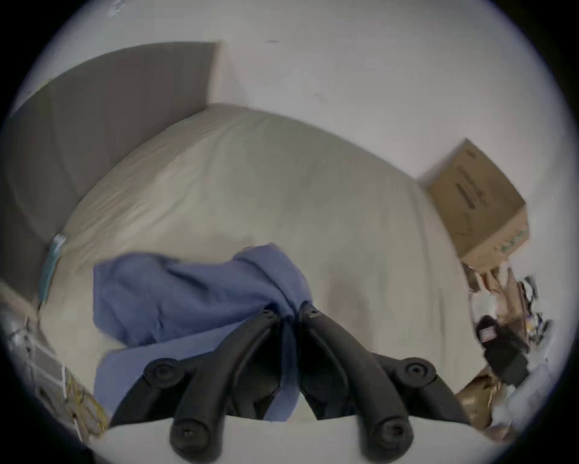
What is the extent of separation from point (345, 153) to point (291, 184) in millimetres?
420

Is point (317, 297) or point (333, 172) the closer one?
point (317, 297)

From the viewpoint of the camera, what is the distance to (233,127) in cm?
56.2

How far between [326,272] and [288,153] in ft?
1.341

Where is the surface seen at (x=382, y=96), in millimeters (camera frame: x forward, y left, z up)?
(601, -468, 688)

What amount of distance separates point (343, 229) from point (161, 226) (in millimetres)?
396

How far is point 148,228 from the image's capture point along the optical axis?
25.6cm

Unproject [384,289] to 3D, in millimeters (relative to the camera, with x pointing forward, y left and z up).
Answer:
(337, -213, -128)

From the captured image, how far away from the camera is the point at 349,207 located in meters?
0.460

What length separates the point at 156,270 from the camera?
0.193 meters

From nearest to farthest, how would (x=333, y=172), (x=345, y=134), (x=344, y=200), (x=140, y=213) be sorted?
(x=140, y=213) < (x=344, y=200) < (x=333, y=172) < (x=345, y=134)

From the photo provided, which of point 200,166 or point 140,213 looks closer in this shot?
point 140,213

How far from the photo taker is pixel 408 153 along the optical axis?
0.810 metres

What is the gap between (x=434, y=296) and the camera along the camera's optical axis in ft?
1.224

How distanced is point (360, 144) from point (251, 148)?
26.47 inches

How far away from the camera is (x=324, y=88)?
0.637 metres

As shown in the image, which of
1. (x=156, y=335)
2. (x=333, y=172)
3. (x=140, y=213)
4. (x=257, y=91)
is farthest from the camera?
(x=257, y=91)

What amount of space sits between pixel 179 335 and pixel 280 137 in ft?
2.193

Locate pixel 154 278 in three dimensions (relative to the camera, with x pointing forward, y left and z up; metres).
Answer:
(0.185, 0.189, -0.063)

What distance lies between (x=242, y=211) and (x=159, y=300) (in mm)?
230

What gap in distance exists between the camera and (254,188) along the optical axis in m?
0.393

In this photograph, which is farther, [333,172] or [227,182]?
[333,172]

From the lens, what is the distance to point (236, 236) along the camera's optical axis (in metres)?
0.307
